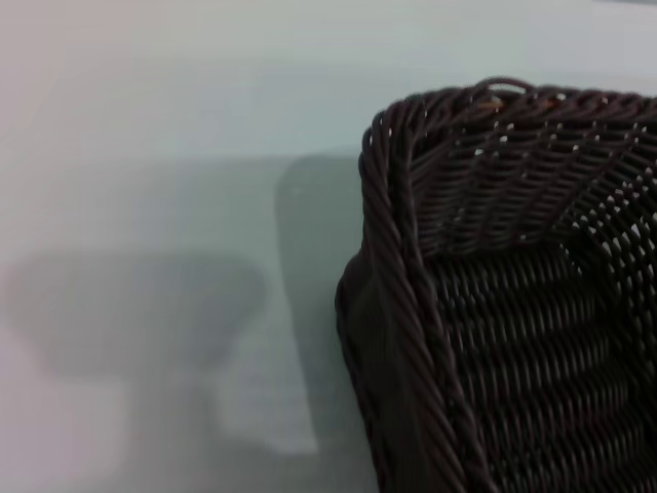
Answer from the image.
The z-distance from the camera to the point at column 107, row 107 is 0.30 metres.
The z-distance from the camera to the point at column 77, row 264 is 0.27 metres.
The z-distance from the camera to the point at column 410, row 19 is 0.38 metres.
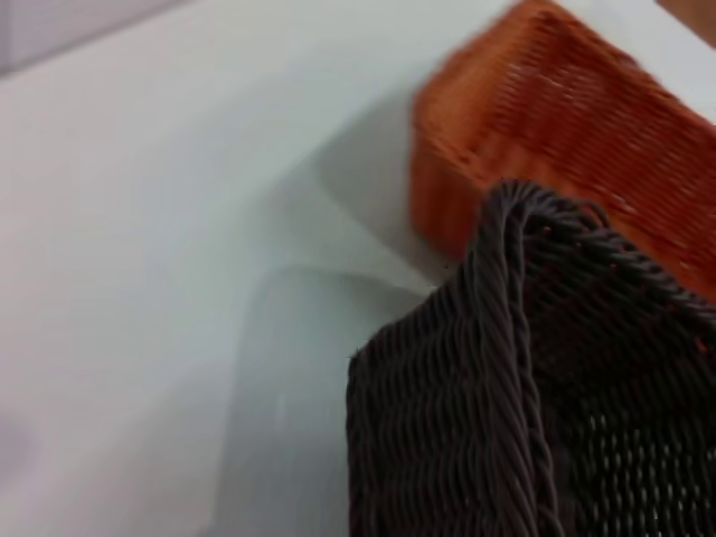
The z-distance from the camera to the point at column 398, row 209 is 0.46 metres.
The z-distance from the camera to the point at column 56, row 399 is 0.33 metres.
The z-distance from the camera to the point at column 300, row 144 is 0.46 metres.
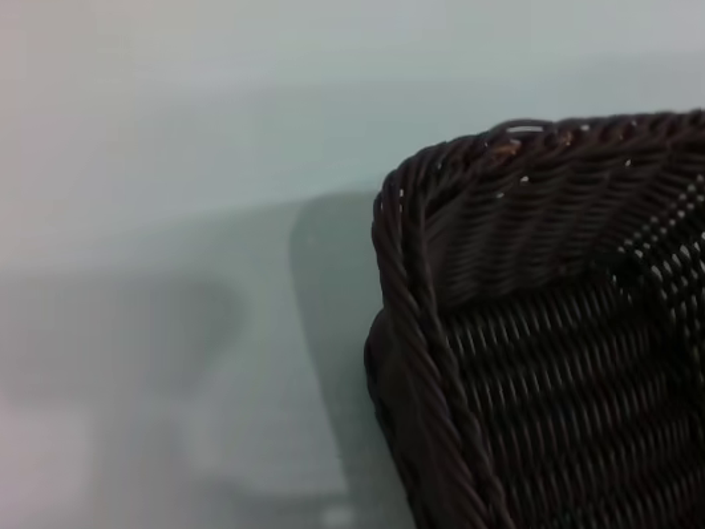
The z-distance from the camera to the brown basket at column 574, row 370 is 0.37 metres.
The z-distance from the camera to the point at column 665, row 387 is 0.38 metres.
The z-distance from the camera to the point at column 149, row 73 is 0.38 metres.
